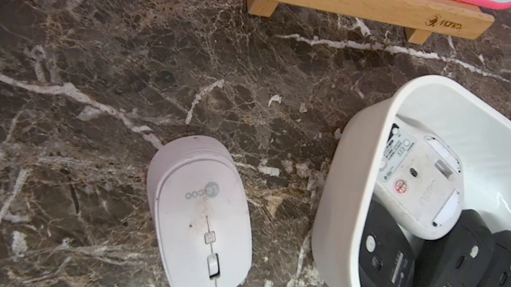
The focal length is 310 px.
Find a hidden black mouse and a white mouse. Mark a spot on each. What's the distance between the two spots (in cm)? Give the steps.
Hidden black mouse: at (385, 249), depth ≈ 22.0 cm
White mouse: at (199, 207), depth ≈ 17.8 cm
Offset across the image ≈ 13.2 cm
Depth offset = 22.0 - 17.8 = 4.2 cm
Distance = sqrt(offset across the image^2 + depth offset^2) = sqrt(13.2^2 + 4.2^2) = 13.9 cm
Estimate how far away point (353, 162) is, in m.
0.202
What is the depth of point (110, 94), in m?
0.195
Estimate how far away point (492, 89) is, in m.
0.320
